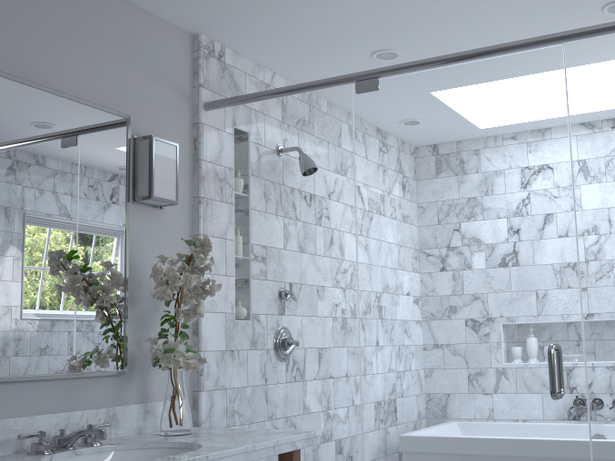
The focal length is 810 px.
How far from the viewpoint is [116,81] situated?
3.12 meters

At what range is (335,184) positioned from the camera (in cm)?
734

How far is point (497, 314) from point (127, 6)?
4611 mm

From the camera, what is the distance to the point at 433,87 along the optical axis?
739 centimetres

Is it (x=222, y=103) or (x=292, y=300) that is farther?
(x=292, y=300)

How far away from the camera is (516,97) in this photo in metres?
7.78

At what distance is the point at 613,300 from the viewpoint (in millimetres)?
6504

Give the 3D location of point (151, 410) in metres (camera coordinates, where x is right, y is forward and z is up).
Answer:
(-0.59, 3.09, -0.68)

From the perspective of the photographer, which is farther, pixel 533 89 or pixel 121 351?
pixel 533 89

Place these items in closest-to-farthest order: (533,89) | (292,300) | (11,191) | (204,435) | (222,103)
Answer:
(11,191), (204,435), (222,103), (292,300), (533,89)

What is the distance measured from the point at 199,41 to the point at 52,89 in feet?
2.99

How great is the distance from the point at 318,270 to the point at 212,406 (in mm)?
1454

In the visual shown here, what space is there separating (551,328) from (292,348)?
2236mm

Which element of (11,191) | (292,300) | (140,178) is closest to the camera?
(11,191)

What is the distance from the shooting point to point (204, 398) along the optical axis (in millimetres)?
3342

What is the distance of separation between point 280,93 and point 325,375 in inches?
132

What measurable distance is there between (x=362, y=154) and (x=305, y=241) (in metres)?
1.31

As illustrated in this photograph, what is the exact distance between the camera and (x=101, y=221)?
2.95m

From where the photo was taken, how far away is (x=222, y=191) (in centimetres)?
706

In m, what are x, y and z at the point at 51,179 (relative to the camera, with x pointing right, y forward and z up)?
(-0.86, 2.76, 0.17)

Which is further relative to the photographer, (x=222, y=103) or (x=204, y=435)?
(x=222, y=103)

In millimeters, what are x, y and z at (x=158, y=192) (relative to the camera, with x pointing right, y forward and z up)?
(-571, 3134, 145)

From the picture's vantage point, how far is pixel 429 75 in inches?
288
